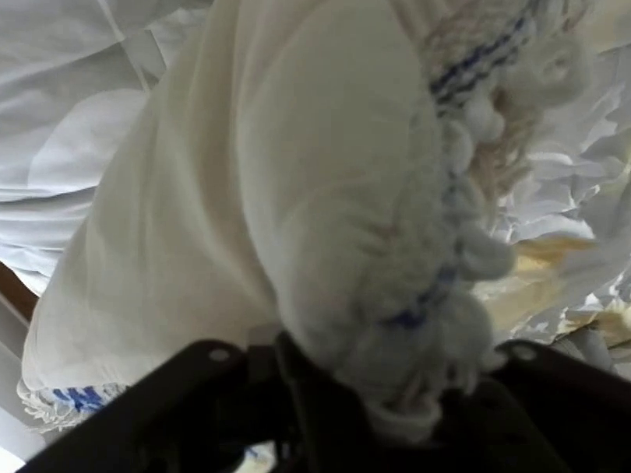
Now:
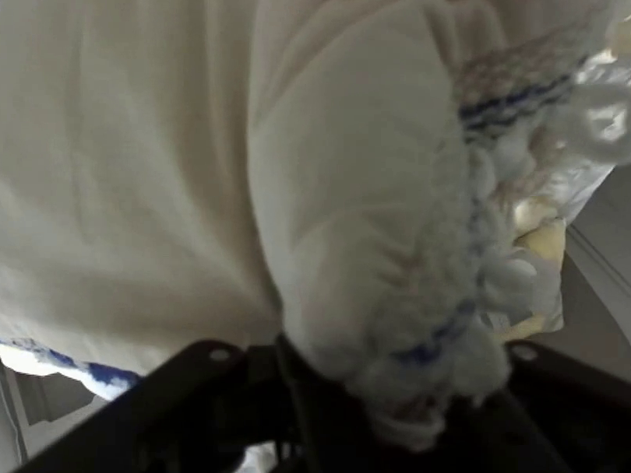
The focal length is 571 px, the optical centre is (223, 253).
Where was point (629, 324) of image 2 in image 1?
out of view
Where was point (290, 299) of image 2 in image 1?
moved
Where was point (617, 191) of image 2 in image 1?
out of view
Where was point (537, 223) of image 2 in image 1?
out of view
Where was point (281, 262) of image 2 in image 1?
moved
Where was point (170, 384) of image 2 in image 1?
on the gripper
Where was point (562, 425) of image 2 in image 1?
on the gripper
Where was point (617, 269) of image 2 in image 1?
out of view
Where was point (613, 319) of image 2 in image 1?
out of view
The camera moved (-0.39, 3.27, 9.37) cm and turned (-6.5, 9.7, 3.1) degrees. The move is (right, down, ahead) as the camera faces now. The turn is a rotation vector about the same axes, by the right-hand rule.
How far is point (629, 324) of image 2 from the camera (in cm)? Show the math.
Same point in image 1: out of view, so can't triangulate
Depth by eye ≈ 202.7 cm
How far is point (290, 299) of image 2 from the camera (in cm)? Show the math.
Same point in image 1: it moved, so can't triangulate
Depth by eye ≈ 10.8 cm
